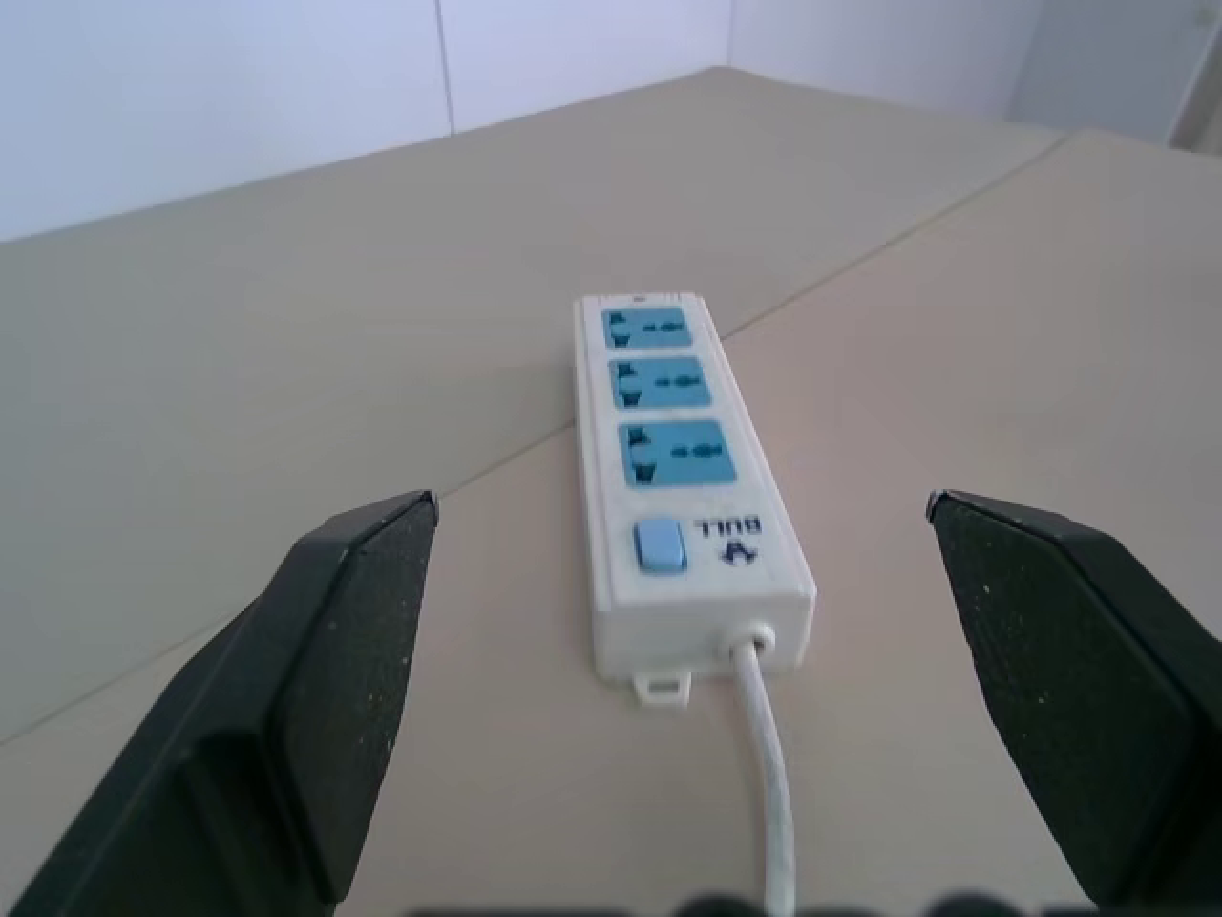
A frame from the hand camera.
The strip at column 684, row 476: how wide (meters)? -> About 0.055 m.
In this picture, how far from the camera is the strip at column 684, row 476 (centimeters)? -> Estimated at 22.3 cm.
